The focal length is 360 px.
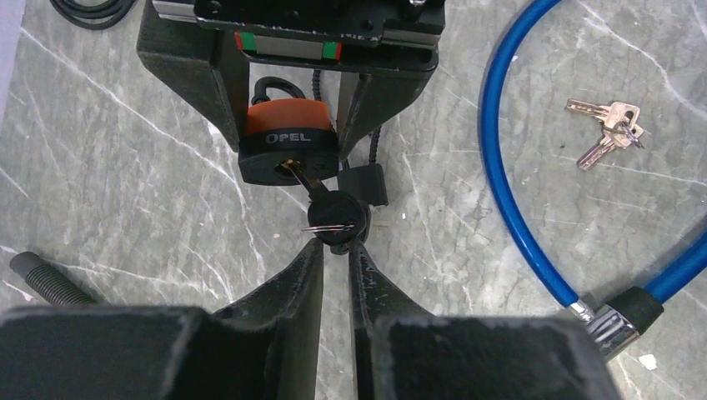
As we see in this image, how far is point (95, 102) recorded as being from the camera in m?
0.358

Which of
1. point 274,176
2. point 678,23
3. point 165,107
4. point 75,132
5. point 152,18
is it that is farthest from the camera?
point 75,132

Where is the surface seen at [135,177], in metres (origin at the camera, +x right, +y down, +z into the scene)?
(-0.209, -0.024, 0.345)

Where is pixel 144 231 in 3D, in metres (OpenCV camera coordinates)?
(-0.199, 0.028, 0.342)

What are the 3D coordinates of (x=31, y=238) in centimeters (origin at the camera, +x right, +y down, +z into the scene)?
(-34.9, 4.0, 38.6)

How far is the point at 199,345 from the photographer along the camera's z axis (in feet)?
0.118

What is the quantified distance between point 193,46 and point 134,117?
0.944ft

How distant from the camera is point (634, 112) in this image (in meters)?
0.225

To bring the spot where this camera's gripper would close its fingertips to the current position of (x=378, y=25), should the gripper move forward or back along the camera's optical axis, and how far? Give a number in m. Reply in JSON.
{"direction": "back", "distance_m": 0.050}

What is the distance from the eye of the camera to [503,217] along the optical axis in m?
0.247

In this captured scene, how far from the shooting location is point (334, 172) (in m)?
0.174

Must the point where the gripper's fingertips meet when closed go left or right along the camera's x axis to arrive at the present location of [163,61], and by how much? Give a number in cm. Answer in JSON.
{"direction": "left", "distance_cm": 5.1}

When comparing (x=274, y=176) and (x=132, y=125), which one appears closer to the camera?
(x=274, y=176)

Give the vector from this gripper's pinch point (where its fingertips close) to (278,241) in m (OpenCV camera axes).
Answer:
(-0.056, 0.015, 0.153)

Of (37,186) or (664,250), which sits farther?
(37,186)

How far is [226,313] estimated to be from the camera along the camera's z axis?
75 millimetres

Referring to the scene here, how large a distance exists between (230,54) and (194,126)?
224 mm

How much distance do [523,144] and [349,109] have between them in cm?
16.2

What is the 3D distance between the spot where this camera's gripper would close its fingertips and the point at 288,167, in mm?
45

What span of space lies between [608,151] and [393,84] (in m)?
0.191

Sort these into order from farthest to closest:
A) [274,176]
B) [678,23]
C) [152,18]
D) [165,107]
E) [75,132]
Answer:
1. [75,132]
2. [165,107]
3. [678,23]
4. [274,176]
5. [152,18]

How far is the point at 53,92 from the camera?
1.226 feet

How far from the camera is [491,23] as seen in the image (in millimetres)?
253

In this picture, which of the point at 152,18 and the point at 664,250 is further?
the point at 664,250

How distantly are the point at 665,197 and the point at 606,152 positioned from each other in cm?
4.4

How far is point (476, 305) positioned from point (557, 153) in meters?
0.119

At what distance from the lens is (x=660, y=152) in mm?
226
